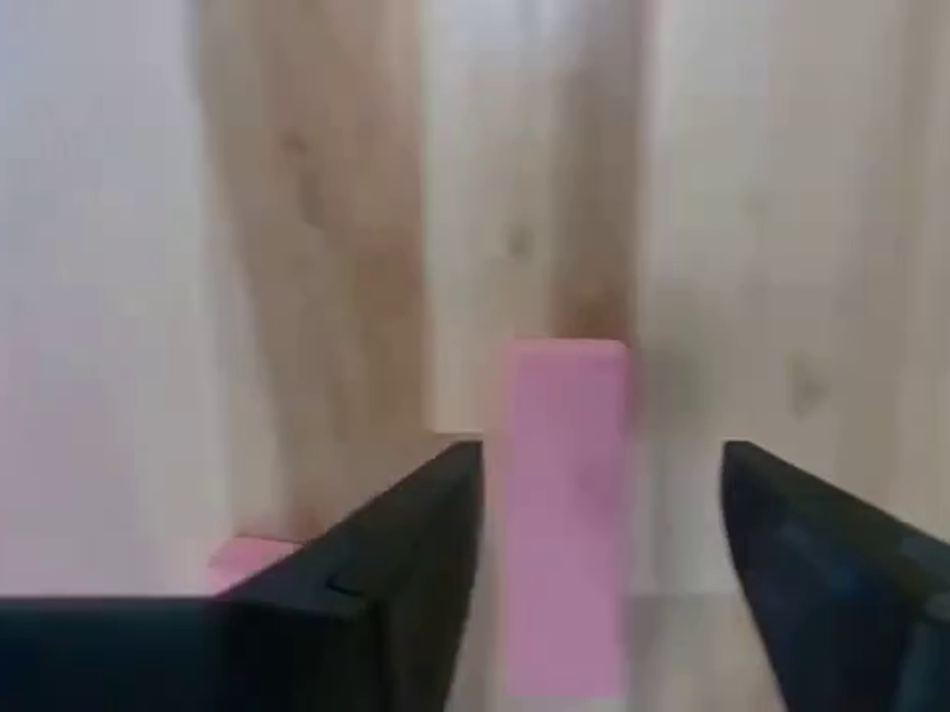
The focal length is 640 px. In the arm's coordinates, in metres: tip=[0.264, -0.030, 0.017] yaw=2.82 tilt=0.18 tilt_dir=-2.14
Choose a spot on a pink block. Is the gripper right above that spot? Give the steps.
Pink block: pixel (567, 438)
Going straight down, the gripper lands at: (595, 434)
Gap right in the picture: about -0.006 m
Gap up in the picture: about -0.001 m
Picture right, in the arm's axes = (cos(yaw), sin(yaw)) = (cos(2.82), sin(2.82)) = (-0.949, 0.316)
Picture up, in the arm's axes = (-sin(yaw), cos(yaw)) = (-0.316, -0.949)
Move = gap right * picture right + gap up * picture up = -0.006 * (-0.949, 0.316) + (-0.001) * (-0.316, -0.949) = (0.006, -0.001) m
New position = tip + move = (0.264, -0.030) + (0.006, -0.001) = (0.270, -0.031) m
Distance to move = sqrt(0.006^2 + (-0.001)^2) = 0.006 m
Lined up (within 0.02 m)? 0.006 < 0.02, so yes
